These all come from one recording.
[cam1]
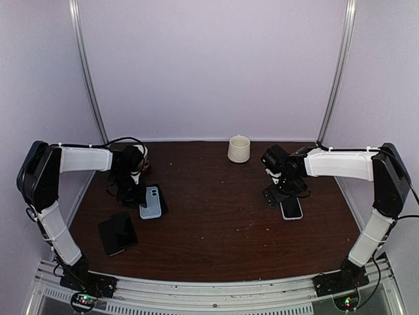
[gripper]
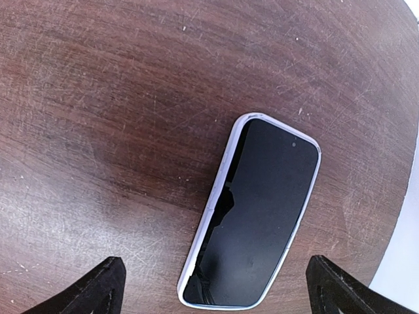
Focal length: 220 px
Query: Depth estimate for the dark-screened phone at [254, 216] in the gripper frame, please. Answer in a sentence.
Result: Measured from the camera, the dark-screened phone at [254, 216] in the gripper frame is 148 millimetres away.
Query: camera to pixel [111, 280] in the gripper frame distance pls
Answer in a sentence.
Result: Pixel [111, 280] in the gripper frame sits 82 millimetres from the camera.
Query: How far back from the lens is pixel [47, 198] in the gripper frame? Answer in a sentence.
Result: The distance between the lens and pixel [47, 198] in the gripper frame is 116 millimetres.
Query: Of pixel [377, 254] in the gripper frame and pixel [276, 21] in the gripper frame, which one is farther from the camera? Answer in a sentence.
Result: From the camera's viewpoint, the farther of pixel [276, 21] in the gripper frame and pixel [377, 254] in the gripper frame is pixel [377, 254] in the gripper frame.
